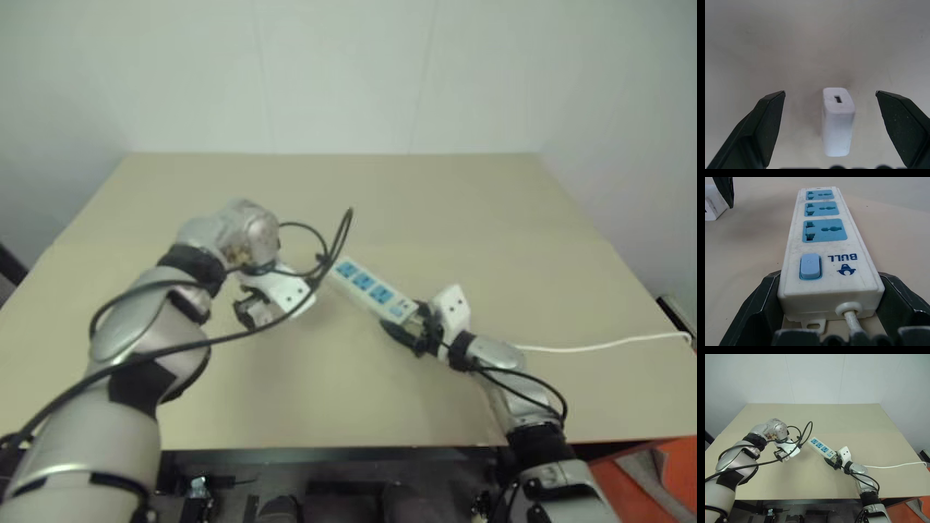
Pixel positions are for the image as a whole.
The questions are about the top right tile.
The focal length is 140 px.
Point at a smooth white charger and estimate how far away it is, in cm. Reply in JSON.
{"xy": [837, 121], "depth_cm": 9.5}
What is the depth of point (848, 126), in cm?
9.8
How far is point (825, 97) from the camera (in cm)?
10.4
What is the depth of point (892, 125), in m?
0.082
